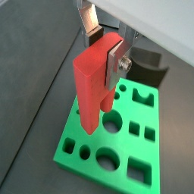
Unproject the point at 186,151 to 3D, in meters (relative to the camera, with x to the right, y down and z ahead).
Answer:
(0.252, 0.112, 0.325)

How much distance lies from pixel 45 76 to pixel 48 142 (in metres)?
0.171

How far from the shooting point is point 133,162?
0.281m

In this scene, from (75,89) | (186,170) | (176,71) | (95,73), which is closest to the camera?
(95,73)

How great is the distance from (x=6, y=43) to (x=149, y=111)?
16.21 inches

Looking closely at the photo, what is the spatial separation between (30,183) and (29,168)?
1.10 inches

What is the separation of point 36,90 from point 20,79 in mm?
51

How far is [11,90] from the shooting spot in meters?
0.315

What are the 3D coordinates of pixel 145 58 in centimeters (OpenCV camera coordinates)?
(20.0, -11.5, 46.2)

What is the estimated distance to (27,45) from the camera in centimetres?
36.5

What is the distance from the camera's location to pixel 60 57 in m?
0.473

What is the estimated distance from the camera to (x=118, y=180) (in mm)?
247

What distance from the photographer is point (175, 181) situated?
292 millimetres

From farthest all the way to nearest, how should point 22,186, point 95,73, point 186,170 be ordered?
point 186,170 > point 22,186 > point 95,73

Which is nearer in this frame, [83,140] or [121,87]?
[83,140]

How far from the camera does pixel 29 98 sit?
35.0cm

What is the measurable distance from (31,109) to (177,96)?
0.481 metres

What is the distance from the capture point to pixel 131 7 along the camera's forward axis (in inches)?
2.67

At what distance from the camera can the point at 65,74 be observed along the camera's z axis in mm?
442

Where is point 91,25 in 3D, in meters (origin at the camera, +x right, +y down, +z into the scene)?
(-0.004, -0.060, 0.131)

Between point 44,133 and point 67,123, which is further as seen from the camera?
point 44,133

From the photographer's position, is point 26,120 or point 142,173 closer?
point 142,173

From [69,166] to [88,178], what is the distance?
5.2cm
